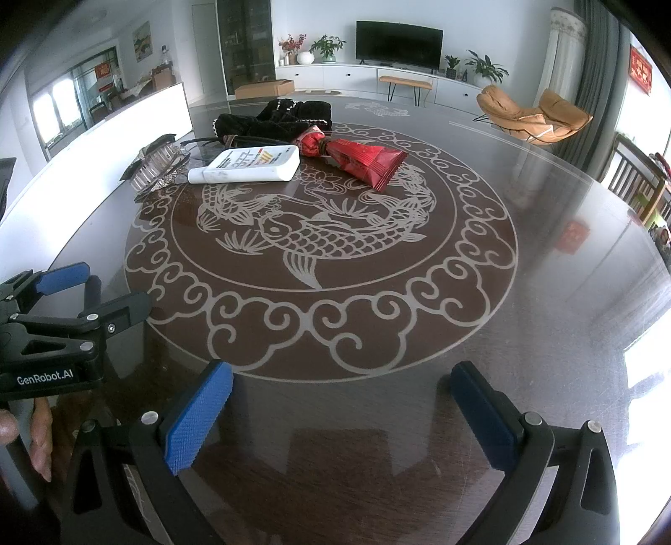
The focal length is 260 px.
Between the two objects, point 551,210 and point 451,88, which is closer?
point 551,210

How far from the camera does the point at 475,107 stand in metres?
1.797

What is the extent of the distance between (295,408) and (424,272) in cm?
8.1

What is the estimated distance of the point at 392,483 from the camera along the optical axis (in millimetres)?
66

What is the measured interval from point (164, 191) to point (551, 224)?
0.319m

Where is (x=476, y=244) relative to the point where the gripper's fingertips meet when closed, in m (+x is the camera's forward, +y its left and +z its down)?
(0.001, -0.077, -0.062)

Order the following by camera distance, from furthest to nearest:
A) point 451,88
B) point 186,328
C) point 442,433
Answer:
point 451,88 > point 186,328 > point 442,433

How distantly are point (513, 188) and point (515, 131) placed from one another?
5.748 feet

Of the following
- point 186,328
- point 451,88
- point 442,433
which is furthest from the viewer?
point 451,88

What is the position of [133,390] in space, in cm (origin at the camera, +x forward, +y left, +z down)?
(8.0, 8.9, 4.4)

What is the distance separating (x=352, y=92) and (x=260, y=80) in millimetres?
1146

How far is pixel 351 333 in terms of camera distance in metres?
0.099

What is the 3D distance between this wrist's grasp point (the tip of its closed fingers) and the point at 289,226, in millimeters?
76

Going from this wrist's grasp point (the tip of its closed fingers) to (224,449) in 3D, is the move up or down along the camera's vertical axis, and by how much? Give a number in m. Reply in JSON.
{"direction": "down", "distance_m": 0.020}

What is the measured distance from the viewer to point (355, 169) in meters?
0.159

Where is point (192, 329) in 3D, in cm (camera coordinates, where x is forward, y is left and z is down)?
(9.9, 6.4, 1.8)

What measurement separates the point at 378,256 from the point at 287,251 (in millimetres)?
44

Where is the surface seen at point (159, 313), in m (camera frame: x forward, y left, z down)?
(0.104, 0.086, 0.012)

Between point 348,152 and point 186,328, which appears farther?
point 348,152

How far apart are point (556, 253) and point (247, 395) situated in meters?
0.198

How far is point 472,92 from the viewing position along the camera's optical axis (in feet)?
5.553

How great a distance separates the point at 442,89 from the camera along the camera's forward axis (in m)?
1.776

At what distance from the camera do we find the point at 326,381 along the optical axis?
8.8 cm

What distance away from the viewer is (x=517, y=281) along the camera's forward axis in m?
0.115

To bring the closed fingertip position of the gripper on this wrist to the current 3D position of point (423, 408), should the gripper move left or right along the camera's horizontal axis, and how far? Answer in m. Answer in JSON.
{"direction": "right", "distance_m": 0.029}

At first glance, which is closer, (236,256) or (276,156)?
(236,256)

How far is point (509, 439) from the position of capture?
0.051 m
